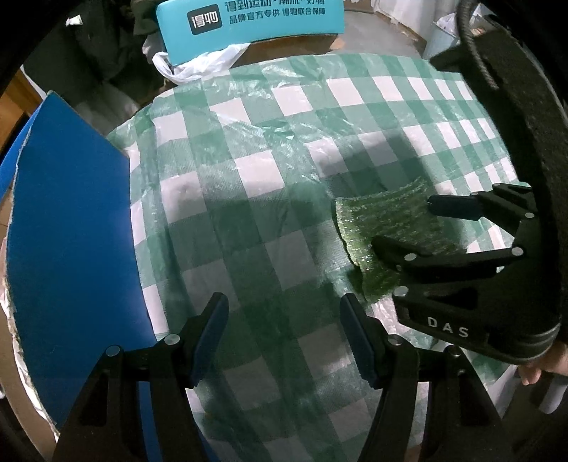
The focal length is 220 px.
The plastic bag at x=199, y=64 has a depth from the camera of 257mm.
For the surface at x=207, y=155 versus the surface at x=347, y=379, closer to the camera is the surface at x=347, y=379.
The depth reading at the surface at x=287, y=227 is 151mm.
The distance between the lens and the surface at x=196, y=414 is 117mm.
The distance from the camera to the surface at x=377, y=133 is 175mm.
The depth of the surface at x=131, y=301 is 119mm.
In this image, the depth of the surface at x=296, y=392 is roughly 124mm.
